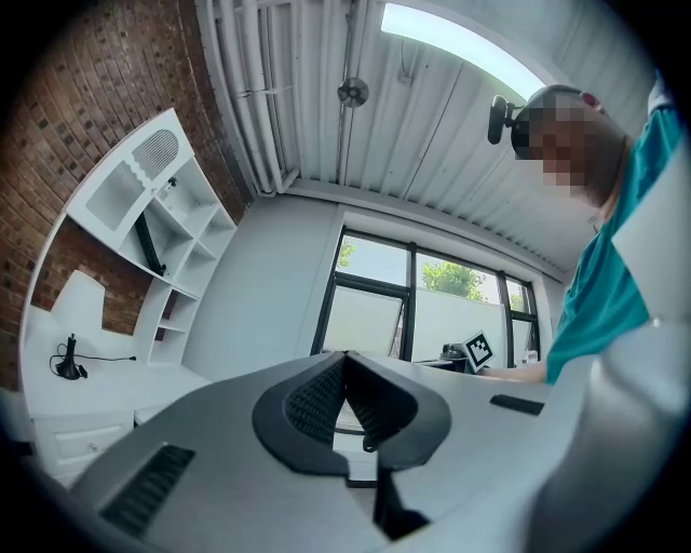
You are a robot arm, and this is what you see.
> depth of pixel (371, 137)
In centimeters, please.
124.4 centimeters
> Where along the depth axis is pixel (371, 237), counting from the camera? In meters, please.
2.050 meters
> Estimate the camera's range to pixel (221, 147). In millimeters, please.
1004 millimeters
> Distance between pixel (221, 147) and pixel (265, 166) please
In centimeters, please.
44.6 centimeters
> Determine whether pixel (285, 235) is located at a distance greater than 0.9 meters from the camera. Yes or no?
Yes
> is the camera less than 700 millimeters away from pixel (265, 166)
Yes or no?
No
